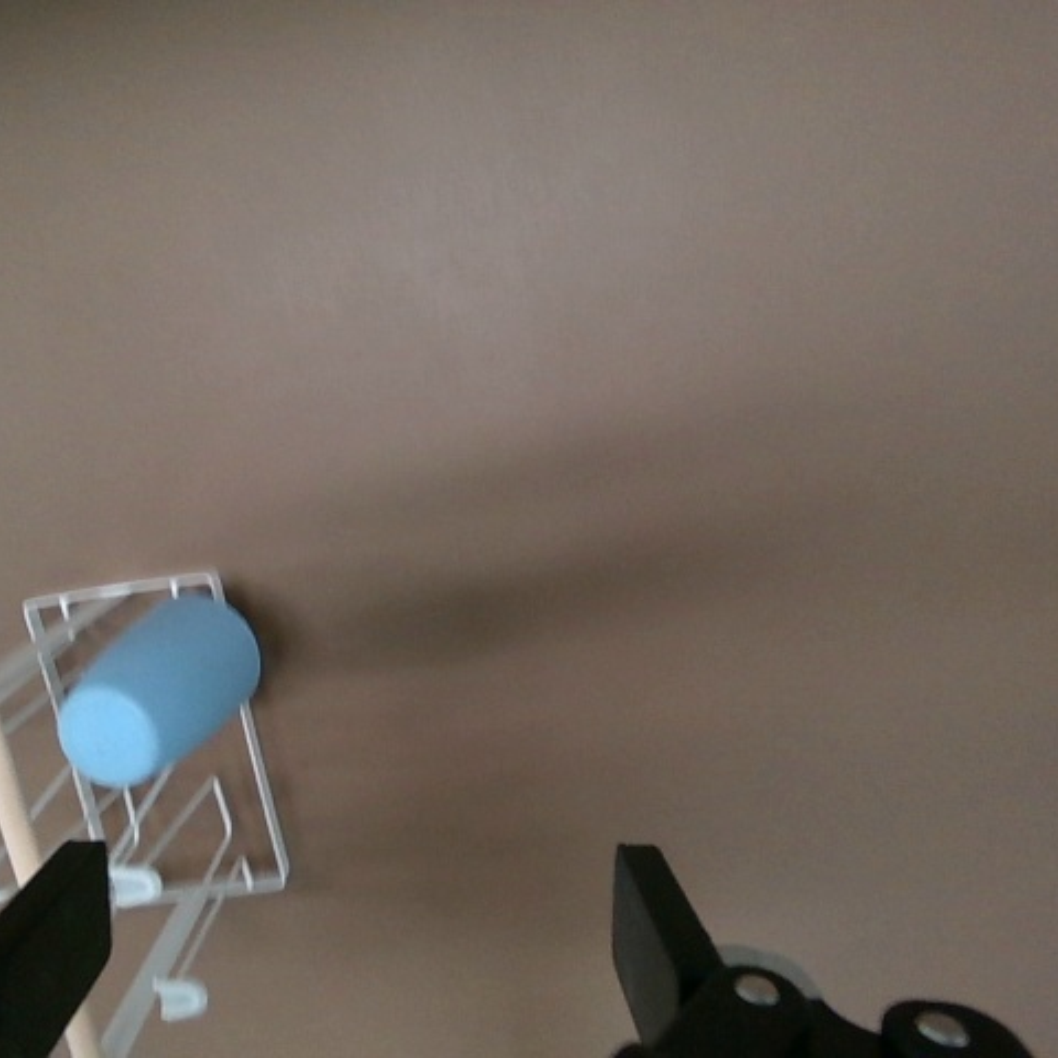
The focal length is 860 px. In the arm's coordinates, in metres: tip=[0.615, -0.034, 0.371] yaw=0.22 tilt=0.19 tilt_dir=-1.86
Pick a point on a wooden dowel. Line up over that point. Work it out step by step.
Wooden dowel: at (5, 772)
Going straight down, the gripper lands at: (460, 488)
Error right in the image: about -0.212 m
Error up in the image: about -0.106 m
Image right, in the arm's axes = (cos(yaw), sin(yaw)) = (cos(0.22), sin(0.22)) = (0.976, 0.218)
Image up, in the arm's axes = (-sin(yaw), cos(yaw)) = (-0.218, 0.976)
Move = error right * image right + error up * image up = -0.212 * (0.976, 0.218) + (-0.106) * (-0.218, 0.976) = (-0.184, -0.150) m
New position = tip + move = (0.615, -0.034) + (-0.184, -0.150) = (0.431, -0.184) m
Length of the move = sqrt((-0.184)^2 + (-0.150)^2) = 0.237 m
Lined up before moving (within 0.02 m)? 0.237 >= 0.02, so no
